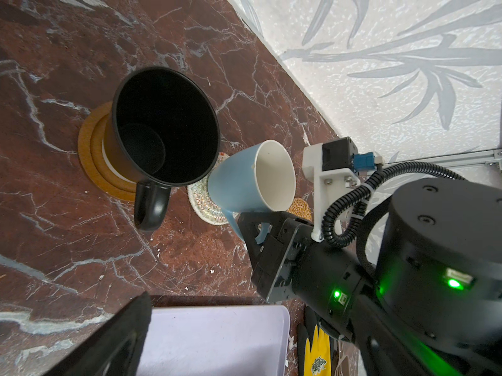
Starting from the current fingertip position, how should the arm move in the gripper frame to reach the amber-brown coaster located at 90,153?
Left by 6.2 inches, up by 0.8 inches, forward by 5.7 inches.
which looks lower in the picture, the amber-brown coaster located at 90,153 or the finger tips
The finger tips.
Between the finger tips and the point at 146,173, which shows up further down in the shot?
The finger tips.
